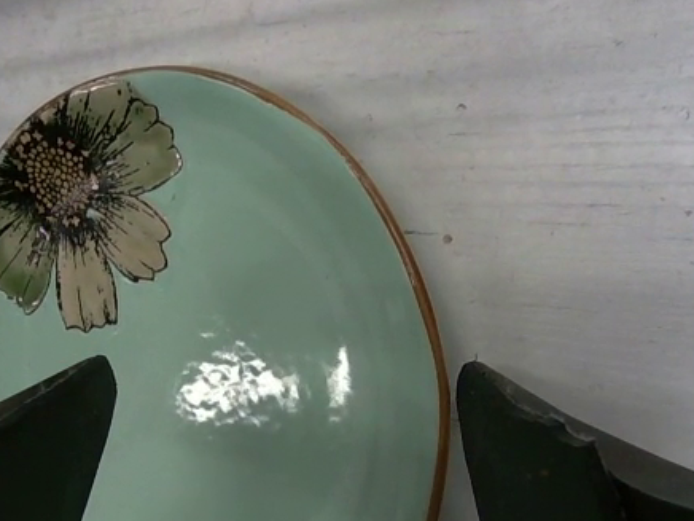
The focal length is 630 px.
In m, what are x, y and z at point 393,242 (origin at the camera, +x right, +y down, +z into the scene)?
(0.012, -0.004, 0.165)

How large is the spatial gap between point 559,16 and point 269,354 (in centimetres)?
12.0

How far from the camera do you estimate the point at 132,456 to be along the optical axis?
209 millimetres

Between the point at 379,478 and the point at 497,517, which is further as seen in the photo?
the point at 379,478

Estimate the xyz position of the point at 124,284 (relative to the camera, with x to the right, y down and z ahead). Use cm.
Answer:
(-7.5, 0.8, 20.8)

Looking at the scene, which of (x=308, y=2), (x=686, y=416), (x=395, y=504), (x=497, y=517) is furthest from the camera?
(x=308, y=2)

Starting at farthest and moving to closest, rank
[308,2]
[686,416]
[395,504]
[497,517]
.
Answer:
[308,2], [395,504], [686,416], [497,517]

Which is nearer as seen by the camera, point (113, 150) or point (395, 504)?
point (395, 504)

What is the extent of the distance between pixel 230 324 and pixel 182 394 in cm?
3.0

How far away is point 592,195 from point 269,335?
0.098 meters

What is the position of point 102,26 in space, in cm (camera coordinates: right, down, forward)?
(-8.7, -8.3, 22.2)

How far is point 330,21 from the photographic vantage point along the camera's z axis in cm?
18.5

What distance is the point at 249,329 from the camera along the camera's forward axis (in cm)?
19.2

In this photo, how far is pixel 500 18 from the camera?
0.543 ft

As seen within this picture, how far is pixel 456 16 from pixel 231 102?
65 millimetres

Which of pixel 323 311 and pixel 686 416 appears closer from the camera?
pixel 686 416

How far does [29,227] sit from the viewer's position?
219 mm

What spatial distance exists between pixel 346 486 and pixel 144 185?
0.114 meters

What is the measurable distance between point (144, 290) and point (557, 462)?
0.150 m

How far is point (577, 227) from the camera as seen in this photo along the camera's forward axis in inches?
6.19

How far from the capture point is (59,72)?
0.230 m

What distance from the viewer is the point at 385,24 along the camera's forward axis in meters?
0.178

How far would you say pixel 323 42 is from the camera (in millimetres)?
186
